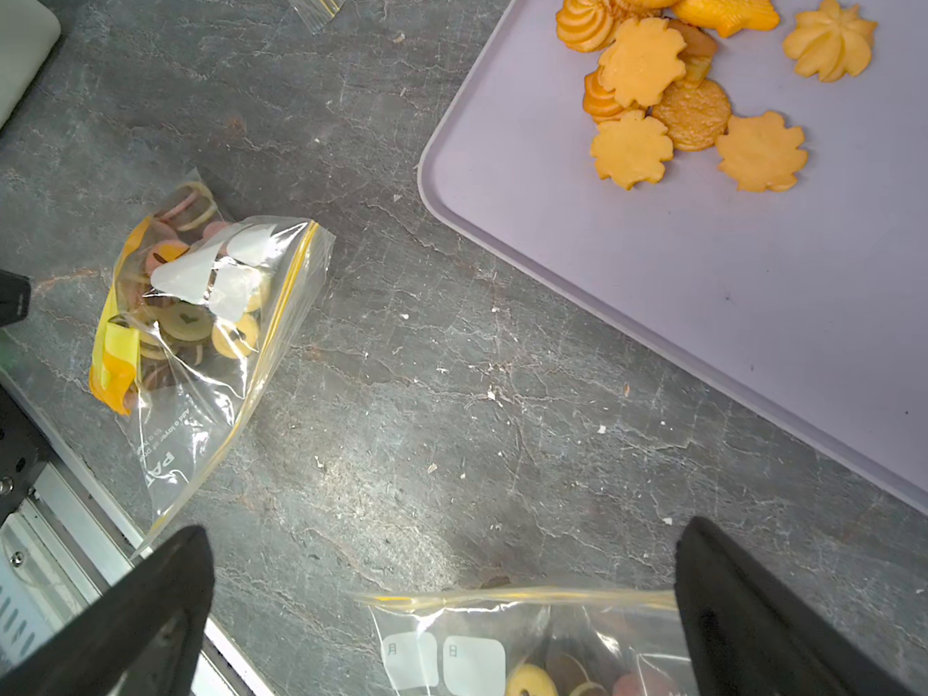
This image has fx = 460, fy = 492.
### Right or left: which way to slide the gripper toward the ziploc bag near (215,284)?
Left, no doubt.

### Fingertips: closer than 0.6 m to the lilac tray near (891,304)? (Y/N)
Y.

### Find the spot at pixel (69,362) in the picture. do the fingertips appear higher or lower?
The fingertips are lower in the picture.

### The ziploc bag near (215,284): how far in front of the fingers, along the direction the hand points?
That'd be 0.157 m.

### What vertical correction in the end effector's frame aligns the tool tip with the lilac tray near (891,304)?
Shift 0.021 m down.

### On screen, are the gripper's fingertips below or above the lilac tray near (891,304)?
In the image, the gripper's fingertips are below the lilac tray near (891,304).

